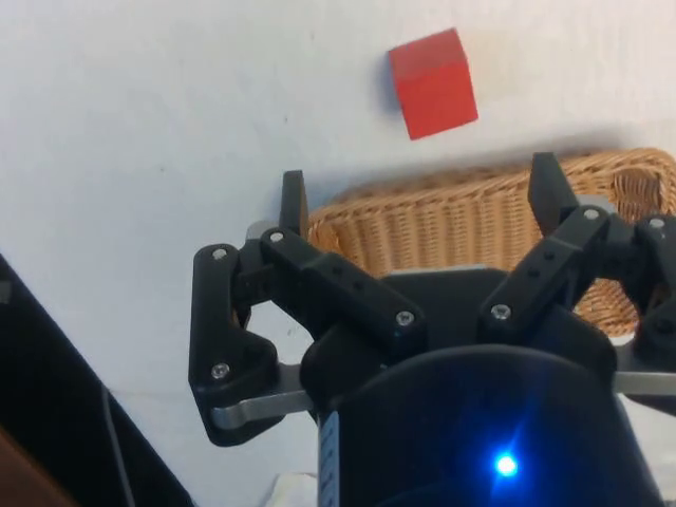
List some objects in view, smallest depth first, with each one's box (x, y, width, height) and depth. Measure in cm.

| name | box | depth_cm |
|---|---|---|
| red cube | [390, 29, 88, 110] | 42.9 |
| brown wicker basket | [309, 149, 367, 187] | 55.3 |

